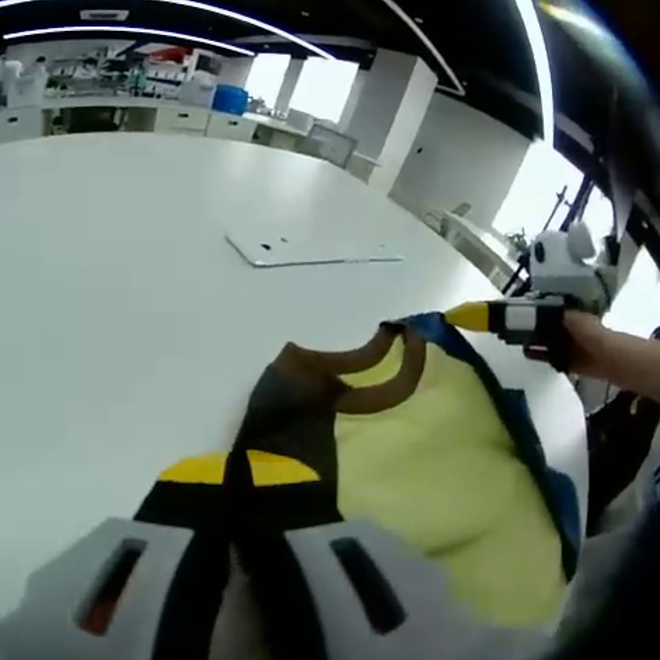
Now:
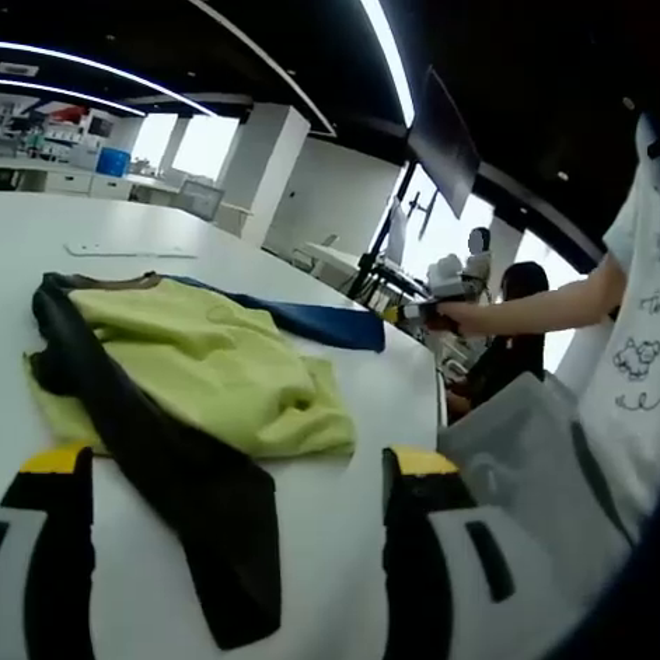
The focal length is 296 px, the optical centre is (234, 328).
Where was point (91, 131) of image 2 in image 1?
[200, 68]
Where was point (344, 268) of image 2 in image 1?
[479, 245]
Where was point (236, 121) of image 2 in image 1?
[355, 65]
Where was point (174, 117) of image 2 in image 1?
[287, 57]
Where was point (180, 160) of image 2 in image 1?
[296, 101]
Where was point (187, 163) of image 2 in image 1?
[305, 104]
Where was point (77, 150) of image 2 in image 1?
[189, 87]
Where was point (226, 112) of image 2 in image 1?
[344, 56]
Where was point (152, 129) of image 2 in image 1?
[263, 69]
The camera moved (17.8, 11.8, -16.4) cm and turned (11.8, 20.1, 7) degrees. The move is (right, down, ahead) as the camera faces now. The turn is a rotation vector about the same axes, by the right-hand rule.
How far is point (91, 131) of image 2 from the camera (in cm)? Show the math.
Same point in image 1: (200, 68)
Lens distortion: too large to triangulate
Depth ≈ 368.2 cm
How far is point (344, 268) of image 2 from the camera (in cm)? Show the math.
Same point in image 1: (479, 245)
Lens distortion: too large to triangulate
Depth ≈ 223.7 cm
